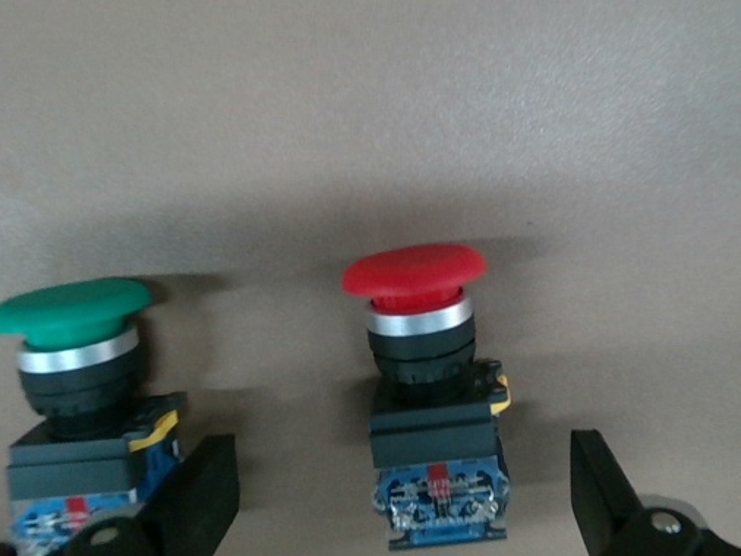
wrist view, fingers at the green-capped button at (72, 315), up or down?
up
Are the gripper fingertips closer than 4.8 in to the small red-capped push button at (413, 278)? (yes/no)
Yes.
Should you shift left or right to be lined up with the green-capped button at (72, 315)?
left
